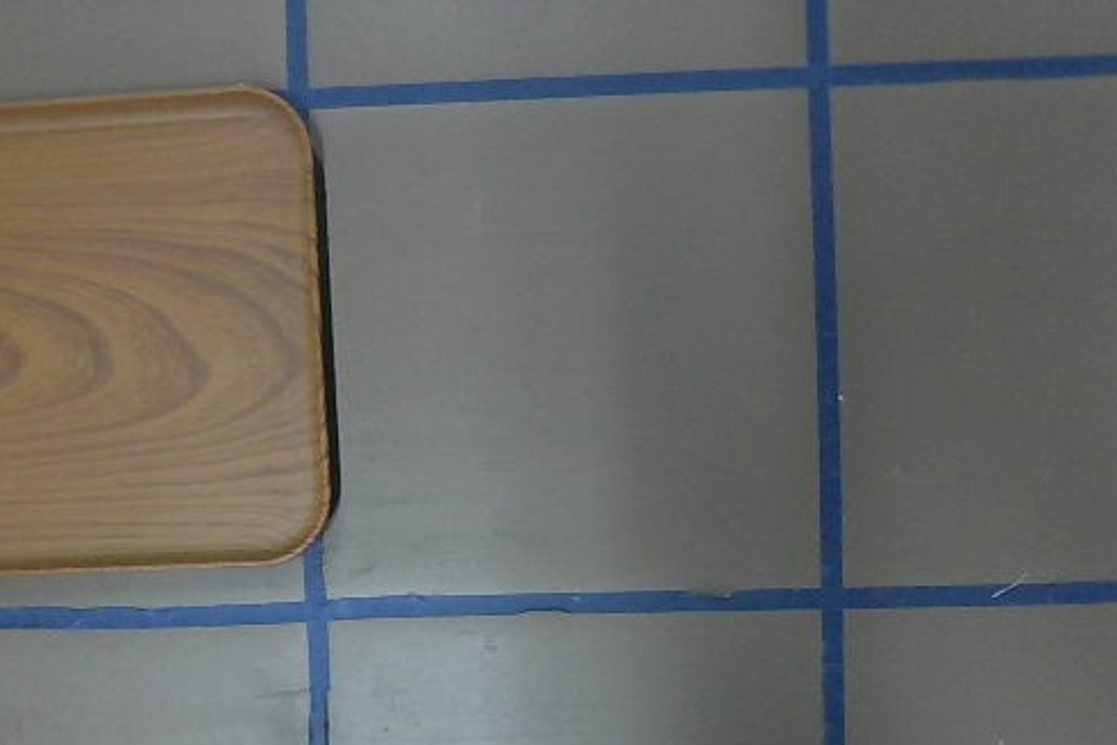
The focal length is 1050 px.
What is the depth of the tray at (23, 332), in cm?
49.6
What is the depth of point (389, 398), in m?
0.494
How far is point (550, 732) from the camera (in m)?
0.495
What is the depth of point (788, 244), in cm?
48.4
